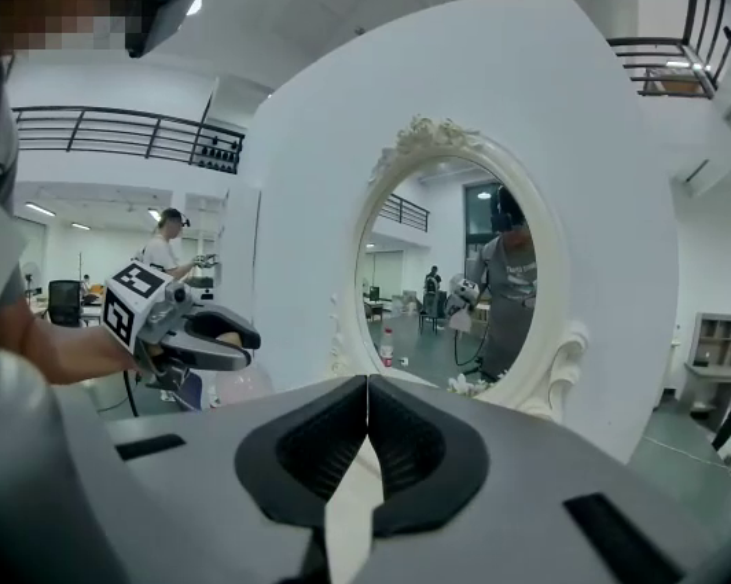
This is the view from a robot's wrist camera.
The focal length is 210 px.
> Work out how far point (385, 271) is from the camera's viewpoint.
Maybe 0.544 meters.
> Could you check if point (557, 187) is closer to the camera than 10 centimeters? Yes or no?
No.
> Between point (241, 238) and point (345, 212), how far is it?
It's about 1.160 meters.
